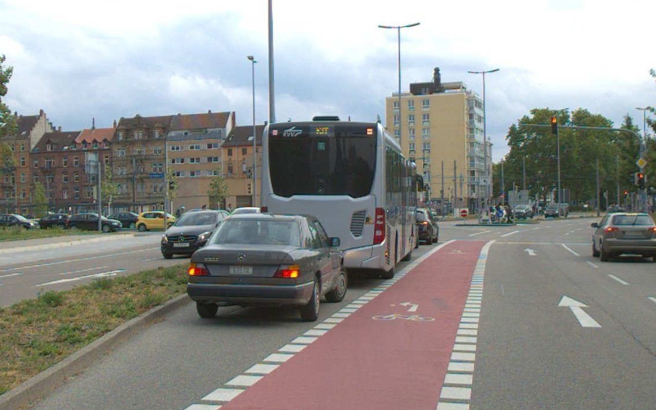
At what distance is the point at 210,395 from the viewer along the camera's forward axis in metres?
7.74

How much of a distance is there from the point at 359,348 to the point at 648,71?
97.0 feet

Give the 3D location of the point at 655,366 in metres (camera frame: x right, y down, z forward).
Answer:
(3.25, 1.53, 9.59)

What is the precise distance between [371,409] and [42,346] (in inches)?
153

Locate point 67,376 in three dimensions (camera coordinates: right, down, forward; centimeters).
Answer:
(-231, 145, 822)

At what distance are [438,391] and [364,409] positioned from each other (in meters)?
1.01

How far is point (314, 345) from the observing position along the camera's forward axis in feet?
35.1

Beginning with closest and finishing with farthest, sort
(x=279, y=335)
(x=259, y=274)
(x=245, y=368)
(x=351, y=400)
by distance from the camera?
(x=351, y=400) → (x=245, y=368) → (x=279, y=335) → (x=259, y=274)

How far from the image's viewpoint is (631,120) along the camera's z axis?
2270 inches

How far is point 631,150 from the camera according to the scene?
57.4 m

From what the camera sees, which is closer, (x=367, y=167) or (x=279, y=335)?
(x=279, y=335)

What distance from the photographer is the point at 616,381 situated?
28.4ft

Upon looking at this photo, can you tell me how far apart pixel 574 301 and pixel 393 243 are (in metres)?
4.56

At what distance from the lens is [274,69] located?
2898 centimetres

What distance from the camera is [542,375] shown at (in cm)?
907

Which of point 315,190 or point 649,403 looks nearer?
point 649,403

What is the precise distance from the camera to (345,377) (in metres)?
8.66

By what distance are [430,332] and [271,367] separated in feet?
10.5

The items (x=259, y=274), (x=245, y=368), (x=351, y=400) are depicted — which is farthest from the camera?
(x=259, y=274)

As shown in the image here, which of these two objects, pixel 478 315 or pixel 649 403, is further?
pixel 478 315

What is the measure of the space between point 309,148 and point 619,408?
38.5 ft

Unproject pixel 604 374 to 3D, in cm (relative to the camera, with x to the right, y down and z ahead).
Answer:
(261, 153, 909)

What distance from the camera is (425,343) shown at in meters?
10.9
